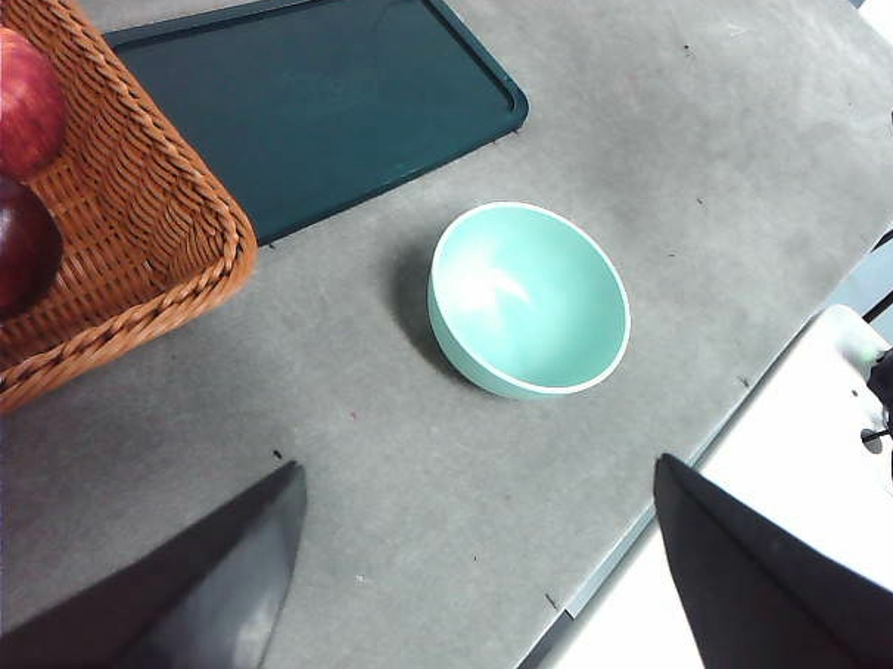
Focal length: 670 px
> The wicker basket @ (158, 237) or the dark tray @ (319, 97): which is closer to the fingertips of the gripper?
The wicker basket
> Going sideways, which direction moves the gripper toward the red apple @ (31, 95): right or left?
Left
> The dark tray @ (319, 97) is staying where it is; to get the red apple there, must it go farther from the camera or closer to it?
Farther
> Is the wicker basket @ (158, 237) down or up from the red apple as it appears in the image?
Down
